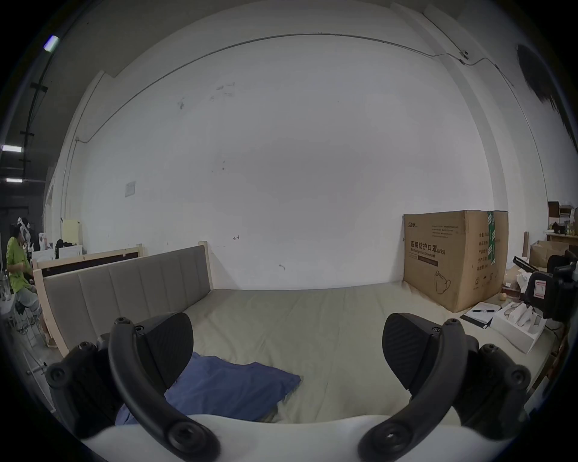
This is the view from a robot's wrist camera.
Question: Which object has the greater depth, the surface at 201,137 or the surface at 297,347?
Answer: The surface at 201,137

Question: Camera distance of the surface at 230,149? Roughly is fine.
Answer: 120 centimetres

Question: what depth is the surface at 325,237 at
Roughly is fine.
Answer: 116 centimetres

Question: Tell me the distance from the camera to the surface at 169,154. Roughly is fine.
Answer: 126 centimetres

